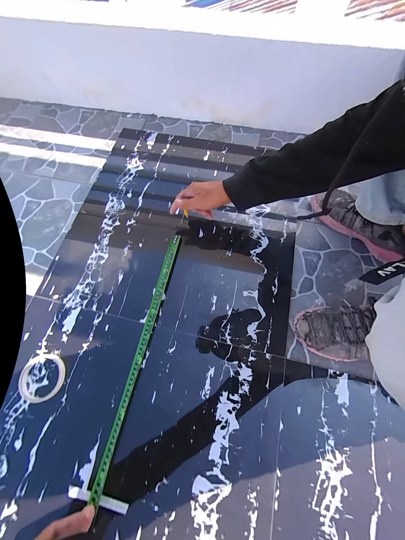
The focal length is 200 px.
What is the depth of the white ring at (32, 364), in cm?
41.5
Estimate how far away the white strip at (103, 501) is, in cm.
34.6
